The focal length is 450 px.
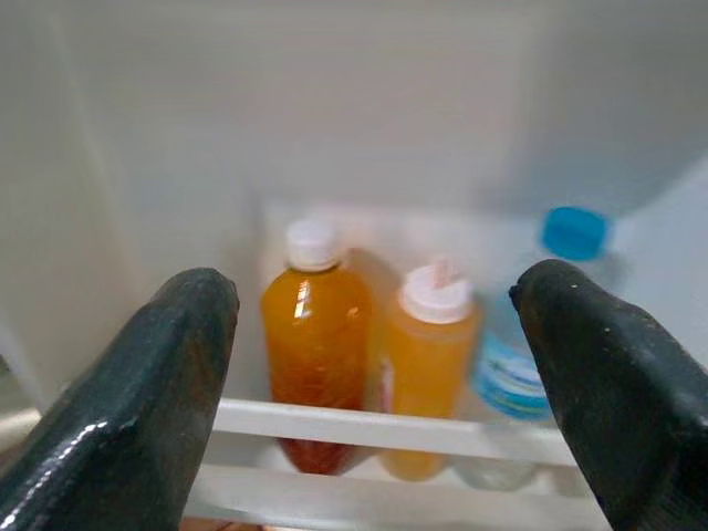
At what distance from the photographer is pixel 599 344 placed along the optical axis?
0.070 metres

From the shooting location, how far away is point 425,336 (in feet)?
0.830

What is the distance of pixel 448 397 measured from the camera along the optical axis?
285 millimetres

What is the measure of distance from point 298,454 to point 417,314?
16.1 cm

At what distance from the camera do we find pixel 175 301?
7.6 cm

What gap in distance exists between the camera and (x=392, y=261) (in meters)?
0.308

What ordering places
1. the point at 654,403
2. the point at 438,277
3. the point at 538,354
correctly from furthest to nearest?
1. the point at 438,277
2. the point at 538,354
3. the point at 654,403

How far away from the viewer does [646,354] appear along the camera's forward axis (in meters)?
0.064

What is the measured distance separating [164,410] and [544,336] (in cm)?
6.9

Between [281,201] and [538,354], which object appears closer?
[538,354]

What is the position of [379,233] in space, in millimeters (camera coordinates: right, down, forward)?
(17, -18, 297)

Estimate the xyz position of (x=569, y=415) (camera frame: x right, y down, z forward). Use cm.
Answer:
(3.8, 2.7, 8.0)

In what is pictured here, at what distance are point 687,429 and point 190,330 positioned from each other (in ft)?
0.232

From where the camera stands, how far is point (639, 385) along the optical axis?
2.43 inches

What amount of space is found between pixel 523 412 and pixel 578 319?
20.6 centimetres

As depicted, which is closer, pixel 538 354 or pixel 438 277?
pixel 538 354

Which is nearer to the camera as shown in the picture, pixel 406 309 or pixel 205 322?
pixel 205 322

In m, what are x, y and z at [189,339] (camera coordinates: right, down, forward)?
(-0.026, 0.012, 0.070)

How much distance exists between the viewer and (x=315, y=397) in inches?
11.65

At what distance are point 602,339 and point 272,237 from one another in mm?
253

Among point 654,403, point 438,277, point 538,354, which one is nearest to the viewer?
point 654,403

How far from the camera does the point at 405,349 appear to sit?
0.265m

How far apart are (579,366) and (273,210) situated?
9.45 inches
